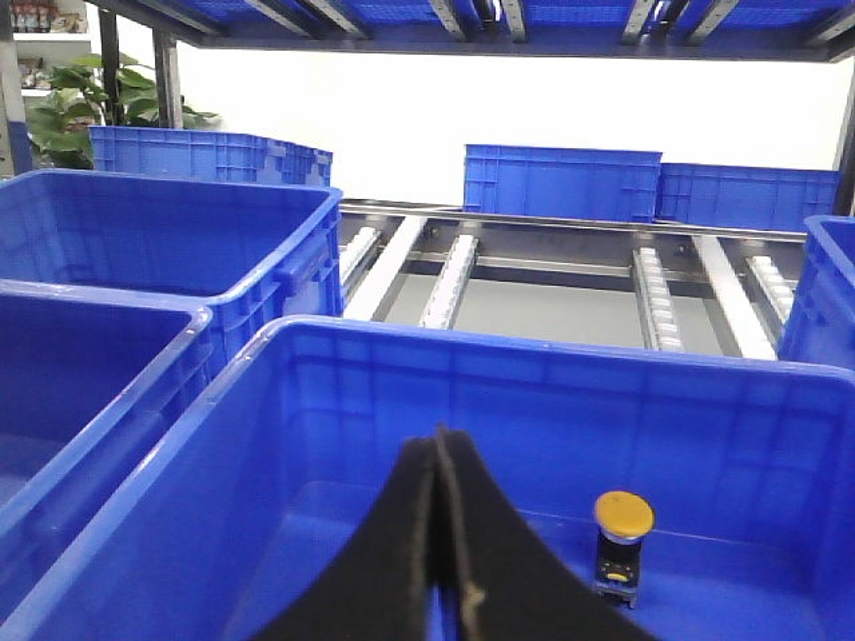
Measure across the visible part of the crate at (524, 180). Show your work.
Physical span: about 41.3 cm
Opposite edges: (465, 177), (656, 187)
Span in pixels = sqrt((656 - 465)^2 + (187 - 177)^2) = 191 px
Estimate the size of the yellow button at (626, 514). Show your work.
Physical span: about 3.8 cm
Opposite edges: (595, 514), (652, 514)
Span in pixels = 652 - 595 = 57 px
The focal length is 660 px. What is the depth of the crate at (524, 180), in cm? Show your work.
Distance = focal length * physical span / span in pixels = 660 * 41.3 / 191 = 142.7 cm
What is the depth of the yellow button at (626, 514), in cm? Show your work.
Distance = focal length * physical span / span in pixels = 660 * 3.8 / 57 = 44.0 cm
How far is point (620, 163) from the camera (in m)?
1.425
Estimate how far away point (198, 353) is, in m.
0.500
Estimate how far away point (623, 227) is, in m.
1.113
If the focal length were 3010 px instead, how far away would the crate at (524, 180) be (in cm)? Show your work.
Distance = focal length * physical span / span in pixels = 3010 * 41.3 / 191 = 650.9 cm
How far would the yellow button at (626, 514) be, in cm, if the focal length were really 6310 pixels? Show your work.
Distance = focal length * physical span / span in pixels = 6310 * 3.8 / 57 = 420.7 cm
